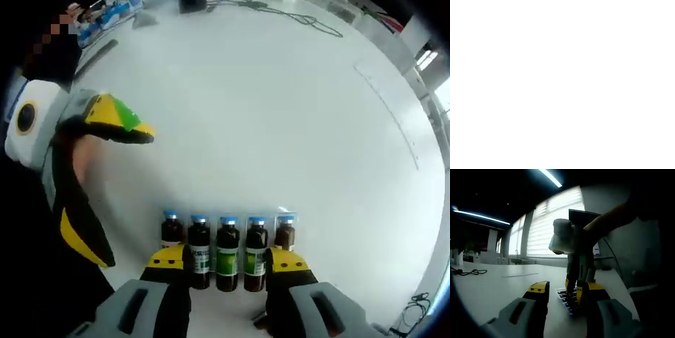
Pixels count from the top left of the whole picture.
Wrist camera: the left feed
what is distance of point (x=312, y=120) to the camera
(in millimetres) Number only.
154
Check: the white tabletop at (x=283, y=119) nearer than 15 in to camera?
yes
